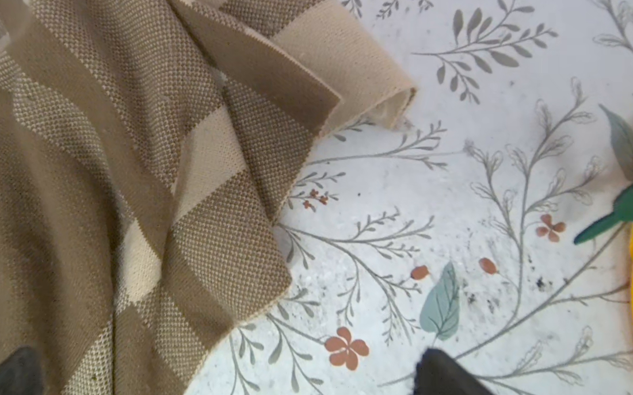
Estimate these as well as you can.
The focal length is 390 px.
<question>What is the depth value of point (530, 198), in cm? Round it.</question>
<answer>21 centimeters</answer>
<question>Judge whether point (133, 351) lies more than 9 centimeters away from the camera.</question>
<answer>yes</answer>
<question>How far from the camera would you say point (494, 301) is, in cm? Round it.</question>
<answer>21 centimeters</answer>
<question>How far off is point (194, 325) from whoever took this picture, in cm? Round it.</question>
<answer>19 centimeters</answer>
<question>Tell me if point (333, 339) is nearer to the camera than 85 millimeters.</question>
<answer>no</answer>
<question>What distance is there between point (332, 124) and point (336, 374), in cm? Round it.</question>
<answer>11 centimeters</answer>
